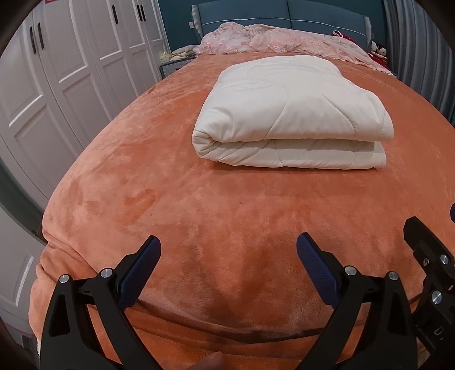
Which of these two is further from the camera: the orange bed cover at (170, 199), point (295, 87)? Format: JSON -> {"result": "orange bed cover at (170, 199)"}
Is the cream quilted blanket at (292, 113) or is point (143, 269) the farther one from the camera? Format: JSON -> {"result": "cream quilted blanket at (292, 113)"}
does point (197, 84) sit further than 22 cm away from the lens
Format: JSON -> {"result": true}
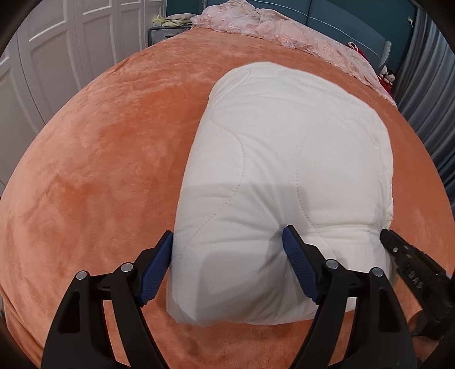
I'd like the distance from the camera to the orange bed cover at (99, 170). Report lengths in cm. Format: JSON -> {"result_cm": 17.4}
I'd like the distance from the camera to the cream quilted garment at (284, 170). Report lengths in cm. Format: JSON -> {"result_cm": 13.2}
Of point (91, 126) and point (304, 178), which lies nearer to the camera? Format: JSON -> {"result": "point (304, 178)"}
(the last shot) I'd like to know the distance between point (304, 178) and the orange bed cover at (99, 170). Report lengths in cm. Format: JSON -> {"result_cm": 22.5}
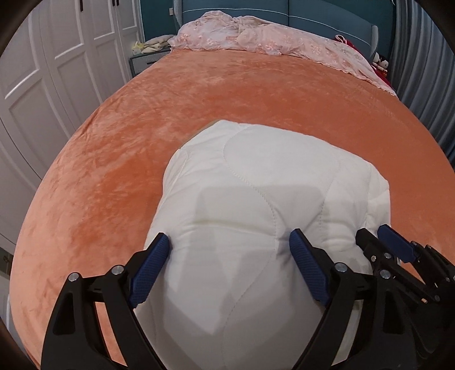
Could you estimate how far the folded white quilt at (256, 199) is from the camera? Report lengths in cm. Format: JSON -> {"result_cm": 12.0}
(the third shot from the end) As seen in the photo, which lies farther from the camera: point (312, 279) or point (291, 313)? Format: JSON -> {"result": "point (291, 313)"}
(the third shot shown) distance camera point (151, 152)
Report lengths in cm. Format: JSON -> {"result_cm": 27.6}
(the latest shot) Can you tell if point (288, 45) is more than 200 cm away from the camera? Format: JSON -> {"result": false}
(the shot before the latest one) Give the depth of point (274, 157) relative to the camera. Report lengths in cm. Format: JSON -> {"result_cm": 13.7}
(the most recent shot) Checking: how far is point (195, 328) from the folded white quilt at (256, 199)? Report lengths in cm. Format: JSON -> {"result_cm": 9.4}
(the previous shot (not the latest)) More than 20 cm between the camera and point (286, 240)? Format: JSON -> {"result": false}
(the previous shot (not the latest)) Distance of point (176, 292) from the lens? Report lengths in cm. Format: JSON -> {"result_cm": 9.2}
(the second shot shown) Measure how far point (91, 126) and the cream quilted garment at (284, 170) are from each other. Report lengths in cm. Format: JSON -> {"result_cm": 29.0}
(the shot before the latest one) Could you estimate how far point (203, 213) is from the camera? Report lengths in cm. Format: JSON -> {"result_cm": 11.8}
